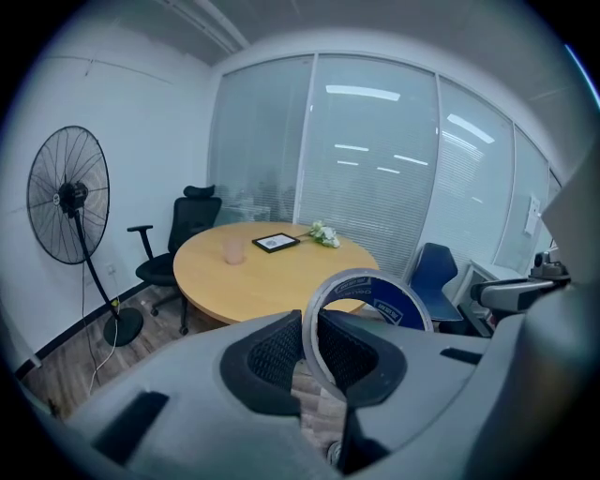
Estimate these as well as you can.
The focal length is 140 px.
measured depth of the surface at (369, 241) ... 111.3 cm.
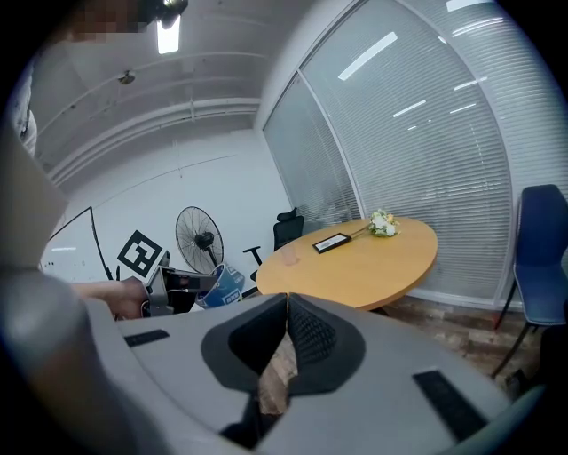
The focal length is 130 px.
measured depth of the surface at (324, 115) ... 94.5 cm.
